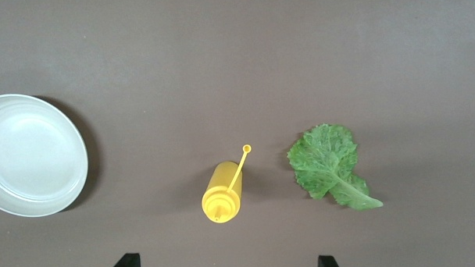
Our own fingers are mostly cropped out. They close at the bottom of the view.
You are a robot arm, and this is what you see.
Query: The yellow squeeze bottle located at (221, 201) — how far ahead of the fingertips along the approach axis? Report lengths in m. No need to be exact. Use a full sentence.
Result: The forward offset of the yellow squeeze bottle located at (221, 201) from the gripper's fingertips along the gripper's pointing direction is 0.20 m.
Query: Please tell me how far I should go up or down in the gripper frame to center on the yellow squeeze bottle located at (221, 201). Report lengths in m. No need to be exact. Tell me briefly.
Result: Move 0.02 m down.
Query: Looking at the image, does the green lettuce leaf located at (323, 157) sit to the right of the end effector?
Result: yep
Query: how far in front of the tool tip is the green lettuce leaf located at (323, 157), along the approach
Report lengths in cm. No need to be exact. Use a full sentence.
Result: Moving straight along its axis, the tool tip reaches the level of the green lettuce leaf located at (323, 157) after 33 cm.
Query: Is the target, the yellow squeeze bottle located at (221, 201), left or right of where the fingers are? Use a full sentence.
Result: Horizontally, the yellow squeeze bottle located at (221, 201) is offset from the gripper to the left.
